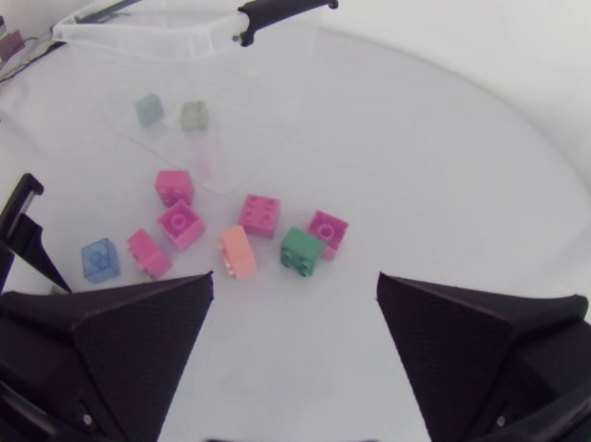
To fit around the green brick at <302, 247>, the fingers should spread 0.031 m.
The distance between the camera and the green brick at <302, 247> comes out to 0.217 m.
